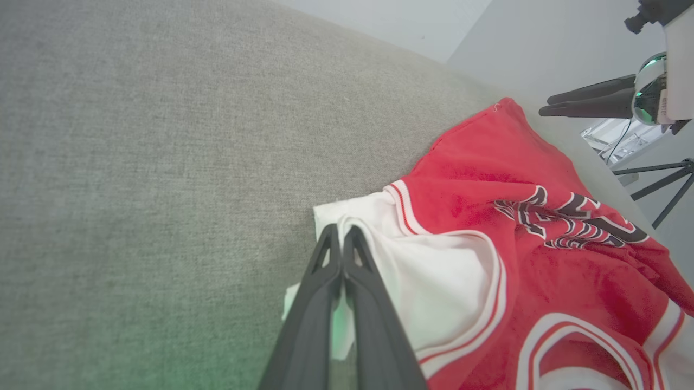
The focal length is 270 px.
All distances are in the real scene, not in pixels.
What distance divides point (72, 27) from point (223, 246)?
16.4cm

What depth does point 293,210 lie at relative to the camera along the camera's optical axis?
0.137 metres

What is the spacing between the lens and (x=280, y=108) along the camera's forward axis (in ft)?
0.565

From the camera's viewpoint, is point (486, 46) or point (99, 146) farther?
point (486, 46)

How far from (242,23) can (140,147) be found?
14.4 cm

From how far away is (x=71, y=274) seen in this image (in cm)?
9.2

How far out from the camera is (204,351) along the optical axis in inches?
3.84

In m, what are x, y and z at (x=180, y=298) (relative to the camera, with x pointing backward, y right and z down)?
(-0.102, -0.063, 0.044)

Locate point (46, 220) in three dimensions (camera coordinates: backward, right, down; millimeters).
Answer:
(-97, -114, 13)

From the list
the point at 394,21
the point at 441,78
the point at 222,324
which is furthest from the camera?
the point at 394,21

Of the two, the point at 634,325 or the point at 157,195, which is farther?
the point at 634,325

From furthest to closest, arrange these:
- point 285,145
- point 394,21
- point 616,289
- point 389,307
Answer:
point 394,21
point 616,289
point 285,145
point 389,307

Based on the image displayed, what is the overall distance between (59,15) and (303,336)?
0.760 ft

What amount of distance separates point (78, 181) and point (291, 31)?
0.639 feet

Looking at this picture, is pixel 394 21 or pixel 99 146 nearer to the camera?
pixel 99 146

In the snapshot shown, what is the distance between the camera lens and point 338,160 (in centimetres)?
16.7

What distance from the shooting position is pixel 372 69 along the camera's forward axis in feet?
0.811

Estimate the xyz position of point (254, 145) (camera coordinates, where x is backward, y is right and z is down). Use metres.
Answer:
(-0.149, -0.050, -0.023)

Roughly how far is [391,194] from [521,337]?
0.112 meters

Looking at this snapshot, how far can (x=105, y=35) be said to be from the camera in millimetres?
153

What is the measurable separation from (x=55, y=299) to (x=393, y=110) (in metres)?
0.221

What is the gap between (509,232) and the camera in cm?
17.5

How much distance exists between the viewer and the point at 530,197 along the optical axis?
0.651ft
